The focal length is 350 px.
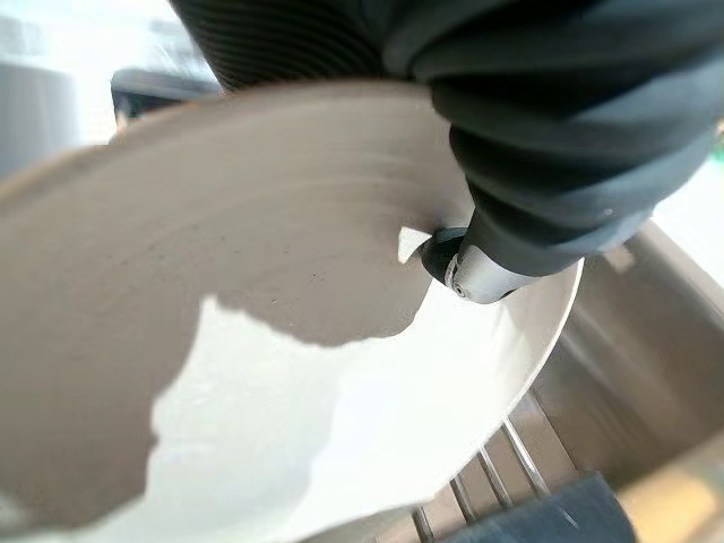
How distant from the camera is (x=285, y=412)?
0.471 ft

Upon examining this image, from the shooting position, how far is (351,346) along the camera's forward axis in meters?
0.150

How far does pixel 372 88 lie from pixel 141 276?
0.208ft

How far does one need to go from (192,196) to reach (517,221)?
64mm

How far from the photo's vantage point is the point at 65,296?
0.070 meters

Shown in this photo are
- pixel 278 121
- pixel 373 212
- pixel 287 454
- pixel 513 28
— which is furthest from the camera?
pixel 287 454

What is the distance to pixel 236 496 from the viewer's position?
140 millimetres

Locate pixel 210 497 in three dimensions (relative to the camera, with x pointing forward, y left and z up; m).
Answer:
(0.134, 0.060, -0.077)

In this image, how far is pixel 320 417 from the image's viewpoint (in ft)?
0.512

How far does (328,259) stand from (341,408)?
0.264 feet

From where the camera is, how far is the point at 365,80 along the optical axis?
67 mm

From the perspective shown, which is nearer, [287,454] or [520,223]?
[520,223]

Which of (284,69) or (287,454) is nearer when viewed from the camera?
(284,69)

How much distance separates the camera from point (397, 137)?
8.2 centimetres

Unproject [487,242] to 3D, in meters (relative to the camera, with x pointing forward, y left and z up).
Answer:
(0.079, -0.026, 0.011)

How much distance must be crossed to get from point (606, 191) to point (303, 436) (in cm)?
14.1

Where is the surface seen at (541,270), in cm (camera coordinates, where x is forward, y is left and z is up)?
(7.8, -3.8, 0.5)

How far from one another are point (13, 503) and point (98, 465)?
0.071ft

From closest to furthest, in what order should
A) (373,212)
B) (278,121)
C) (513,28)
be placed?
(513,28), (278,121), (373,212)

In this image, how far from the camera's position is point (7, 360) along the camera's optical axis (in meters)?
0.069

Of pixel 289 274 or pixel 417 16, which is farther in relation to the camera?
pixel 289 274

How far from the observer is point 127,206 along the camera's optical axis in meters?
0.064

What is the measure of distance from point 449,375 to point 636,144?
0.478 feet
